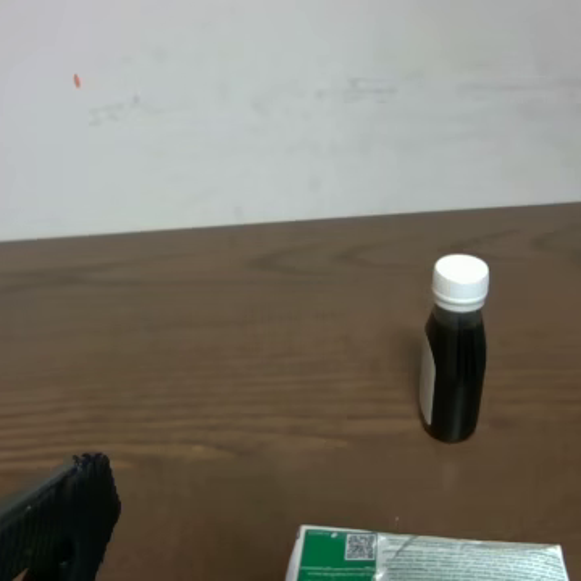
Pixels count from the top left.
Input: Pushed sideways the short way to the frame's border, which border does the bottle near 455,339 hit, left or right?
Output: Right.
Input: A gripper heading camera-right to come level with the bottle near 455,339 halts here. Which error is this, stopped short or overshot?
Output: Stopped short.
